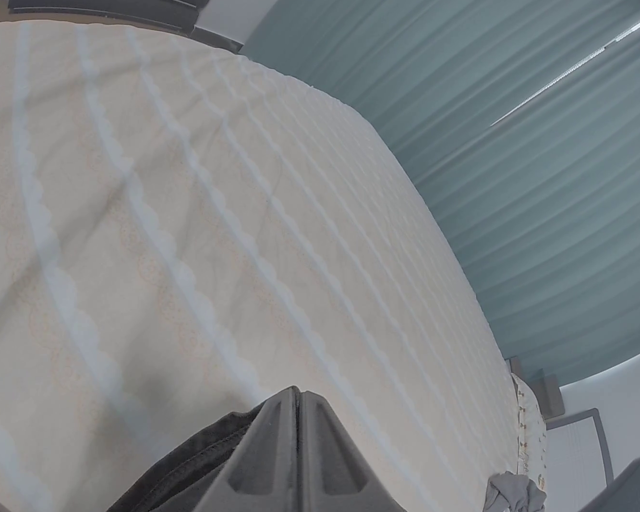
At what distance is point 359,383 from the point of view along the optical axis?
248 mm

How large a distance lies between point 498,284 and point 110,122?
169.2 centimetres

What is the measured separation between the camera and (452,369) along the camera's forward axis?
45.5 cm

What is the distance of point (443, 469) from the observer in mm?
287

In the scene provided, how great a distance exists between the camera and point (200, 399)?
0.445 ft

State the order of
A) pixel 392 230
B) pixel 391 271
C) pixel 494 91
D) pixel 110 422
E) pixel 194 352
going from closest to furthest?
1. pixel 110 422
2. pixel 194 352
3. pixel 391 271
4. pixel 392 230
5. pixel 494 91

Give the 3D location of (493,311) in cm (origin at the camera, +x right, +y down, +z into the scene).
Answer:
(106.4, 32.6, 134.2)

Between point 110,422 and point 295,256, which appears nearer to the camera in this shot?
point 110,422

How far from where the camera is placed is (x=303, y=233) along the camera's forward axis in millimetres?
298

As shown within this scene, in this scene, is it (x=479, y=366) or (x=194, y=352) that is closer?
(x=194, y=352)

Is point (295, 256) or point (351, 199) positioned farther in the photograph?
point (351, 199)

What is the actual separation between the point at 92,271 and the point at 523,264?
65.87 inches

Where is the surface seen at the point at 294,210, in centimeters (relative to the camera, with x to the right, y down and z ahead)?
(-3.1, -5.7, 30.7)

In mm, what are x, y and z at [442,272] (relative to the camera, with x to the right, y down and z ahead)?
(363, 46, 704)

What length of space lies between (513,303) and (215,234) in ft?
5.46

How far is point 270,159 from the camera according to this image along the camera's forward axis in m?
0.33

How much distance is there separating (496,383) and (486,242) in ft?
2.65

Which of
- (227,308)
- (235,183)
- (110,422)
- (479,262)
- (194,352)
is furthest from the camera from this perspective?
(479,262)

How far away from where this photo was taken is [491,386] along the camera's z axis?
0.65 meters

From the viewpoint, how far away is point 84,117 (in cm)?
15.2

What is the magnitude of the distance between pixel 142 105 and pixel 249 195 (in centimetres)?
16.0

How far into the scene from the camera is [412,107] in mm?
1241

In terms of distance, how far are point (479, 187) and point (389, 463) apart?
138.4cm
